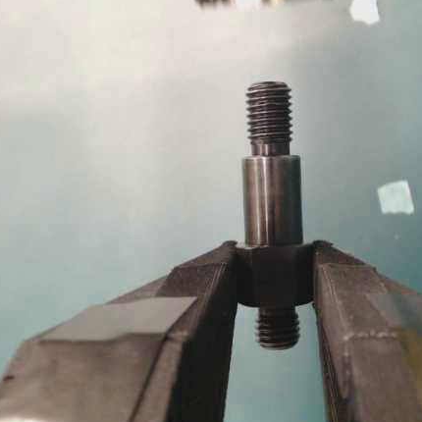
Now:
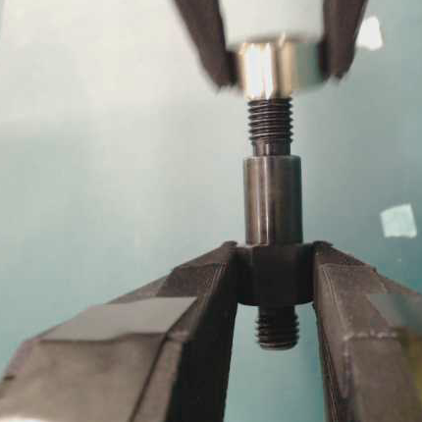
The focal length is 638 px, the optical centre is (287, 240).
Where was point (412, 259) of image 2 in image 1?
[409, 237]
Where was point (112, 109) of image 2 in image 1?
[105, 86]
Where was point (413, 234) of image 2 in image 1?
[411, 210]
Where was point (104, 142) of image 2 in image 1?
[97, 120]
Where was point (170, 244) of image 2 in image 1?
[164, 223]
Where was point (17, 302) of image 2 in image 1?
[9, 281]
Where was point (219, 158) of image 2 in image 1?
[214, 135]
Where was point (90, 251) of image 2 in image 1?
[84, 230]
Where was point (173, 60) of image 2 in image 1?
[167, 36]
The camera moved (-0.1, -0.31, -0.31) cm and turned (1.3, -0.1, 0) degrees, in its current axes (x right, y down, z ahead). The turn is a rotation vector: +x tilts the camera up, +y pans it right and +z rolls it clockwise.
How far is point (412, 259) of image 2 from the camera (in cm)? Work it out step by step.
Same point in image 1: (409, 237)
Lens distortion: small
Corrected for the turn = (409, 237) rotated by (-1.3, 0.1, 0) degrees = (410, 251)
Disparity in y = 251 − 259 = -8 px, too small to triangulate
Depth ≈ 23.4 cm
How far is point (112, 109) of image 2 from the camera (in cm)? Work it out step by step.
Same point in image 1: (105, 86)
Lens distortion: small
Corrected for the turn = (105, 86) rotated by (-1.3, 0.1, 0) degrees = (107, 101)
Disparity in y = 101 − 109 = -8 px, too small to triangulate
Depth ≈ 28.8 cm
